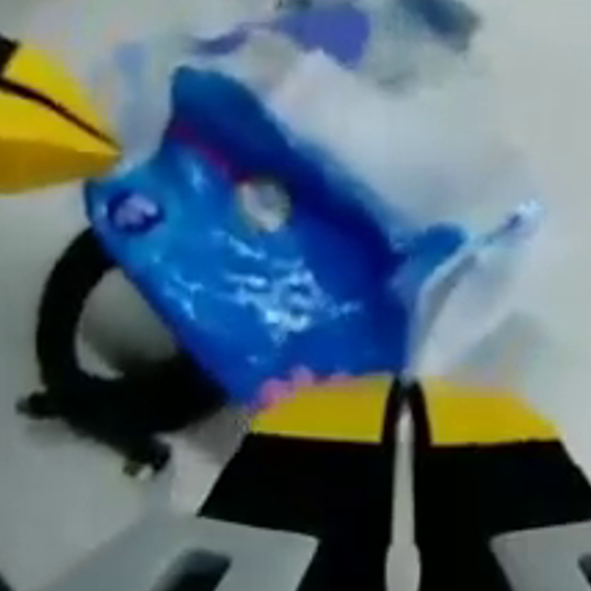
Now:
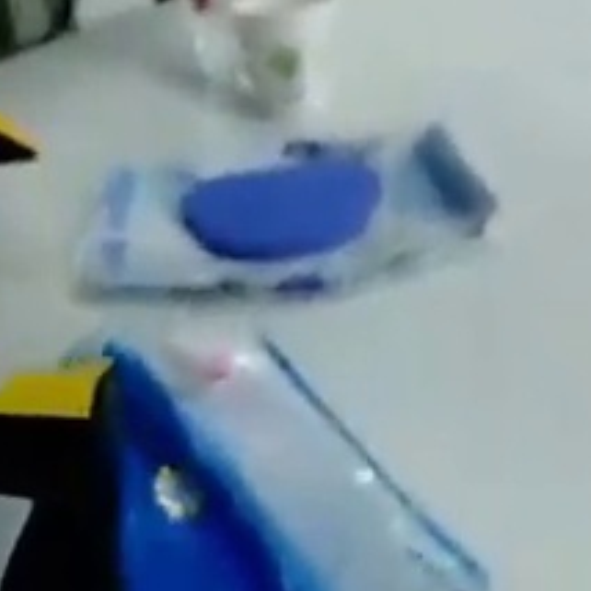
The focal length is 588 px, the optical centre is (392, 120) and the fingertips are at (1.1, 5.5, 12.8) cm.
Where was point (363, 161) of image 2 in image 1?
[351, 5]
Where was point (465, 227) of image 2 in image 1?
[454, 44]
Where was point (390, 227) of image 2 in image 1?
[384, 53]
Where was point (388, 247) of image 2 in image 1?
[385, 68]
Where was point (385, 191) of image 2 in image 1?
[375, 26]
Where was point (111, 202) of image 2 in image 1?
[126, 70]
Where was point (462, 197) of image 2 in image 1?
[447, 21]
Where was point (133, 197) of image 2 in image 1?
[145, 62]
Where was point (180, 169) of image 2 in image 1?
[184, 33]
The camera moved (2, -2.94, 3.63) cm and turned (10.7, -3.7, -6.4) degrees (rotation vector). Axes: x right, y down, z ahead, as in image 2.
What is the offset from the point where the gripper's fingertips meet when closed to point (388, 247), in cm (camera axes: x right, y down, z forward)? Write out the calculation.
In image 1: (385, 68)
Lens distortion: small
Corrected for the turn = (385, 68) rotated by (-10.7, 3.7, 6.4) degrees = (423, 180)
Shift in y = 180 − 247 = -67 px
Pixels from centre = 180 − 120 = 60 px
Depth = (focal length × move down − pixels from centre × move ahead) / shift = (588 × (-2.94) − 60 × 3.63) / (-67) = (-1728.72 − 217.8) / (-67) = -1946.52 / (-67) = 29.1 cm
Right of the camera = (x − centre x) × depth / focal length = (388 − 392) × 29.1 / 588 = -0.2 cm
Down from the camera = (y − centre y) × depth / focal length = (247 − 120) × 29.1 / 588 = 6.3 cm
Offset = (right, down, depth) − fingertips = (-0.2, 6.3, 29.1) − (1.1, 5.5, 12.8) = (-1.3, 0.8, 16.3) cm
Between the fingers? no
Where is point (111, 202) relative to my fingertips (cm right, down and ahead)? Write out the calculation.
In image 1: (126, 70)
Lens distortion: too large to triangulate
Depth ≈ 29.5 cm
Right of the camera ≈ -15.5 cm
Down from the camera ≈ 4.5 cm
Offset = (right, down, depth) − fingertips = (-15.5, 4.5, 29.5) − (1.1, 5.5, 12.8) = (-16.6, -1.0, 16.7) cm
Between the fingers? no
